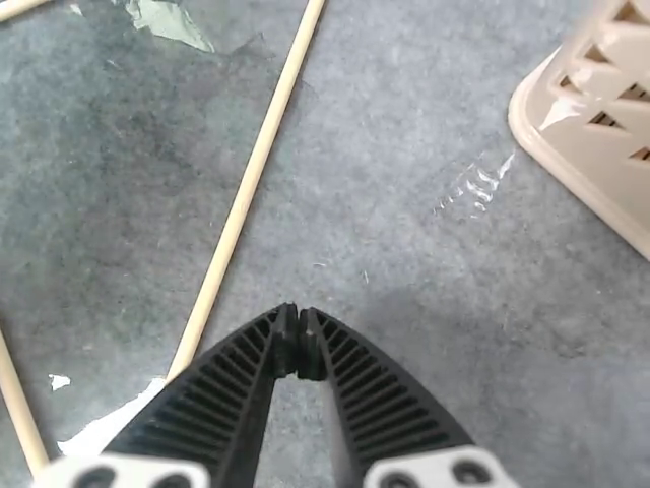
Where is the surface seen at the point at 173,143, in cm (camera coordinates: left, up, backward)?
(6.2, 3.9, -17.7)

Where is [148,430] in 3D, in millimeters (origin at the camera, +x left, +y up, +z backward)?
(33, -33, -82)

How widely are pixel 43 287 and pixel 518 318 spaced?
0.563 ft

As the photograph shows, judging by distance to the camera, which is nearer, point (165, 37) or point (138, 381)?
point (138, 381)

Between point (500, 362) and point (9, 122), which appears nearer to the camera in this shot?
point (500, 362)

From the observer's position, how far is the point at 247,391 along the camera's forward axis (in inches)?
3.67

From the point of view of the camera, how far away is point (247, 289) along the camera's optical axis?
166 millimetres

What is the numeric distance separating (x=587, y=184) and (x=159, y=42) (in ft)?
0.564

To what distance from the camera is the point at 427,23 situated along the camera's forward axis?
18.4 centimetres

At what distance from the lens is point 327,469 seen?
155 millimetres

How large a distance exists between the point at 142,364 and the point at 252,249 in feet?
0.182

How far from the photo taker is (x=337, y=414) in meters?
0.087

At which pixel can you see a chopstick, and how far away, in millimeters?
(245, 197), 170 millimeters

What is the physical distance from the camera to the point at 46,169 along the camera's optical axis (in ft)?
0.577

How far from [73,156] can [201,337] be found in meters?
0.086

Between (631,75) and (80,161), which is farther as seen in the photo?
(80,161)

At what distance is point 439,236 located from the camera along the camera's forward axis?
0.551 feet

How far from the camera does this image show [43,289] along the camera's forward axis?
0.168 meters
